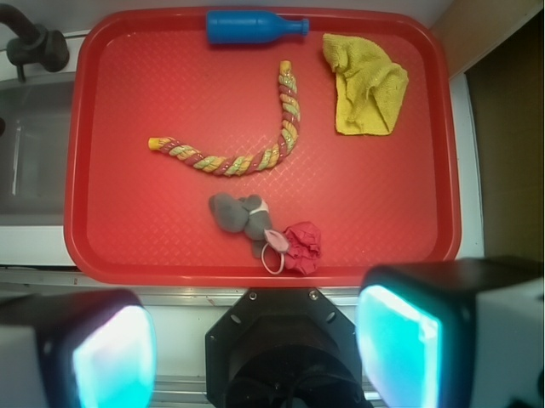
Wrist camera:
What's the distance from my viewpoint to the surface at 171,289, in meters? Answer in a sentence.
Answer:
Relative to the camera, the surface at 171,289 sits at a depth of 0.285 meters.
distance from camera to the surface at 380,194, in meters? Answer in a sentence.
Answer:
The estimated depth of the surface at 380,194 from the camera is 0.293 meters.
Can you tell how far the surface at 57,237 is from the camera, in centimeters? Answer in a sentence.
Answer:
The surface at 57,237 appears at a camera distance of 28.8 centimeters.
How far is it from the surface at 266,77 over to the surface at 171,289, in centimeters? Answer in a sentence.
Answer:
The actual distance between the surface at 266,77 and the surface at 171,289 is close to 24.6 centimeters.
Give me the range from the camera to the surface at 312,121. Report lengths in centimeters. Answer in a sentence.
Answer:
Relative to the camera, the surface at 312,121 sits at a depth of 29.8 centimeters.
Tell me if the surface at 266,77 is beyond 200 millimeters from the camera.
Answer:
Yes.
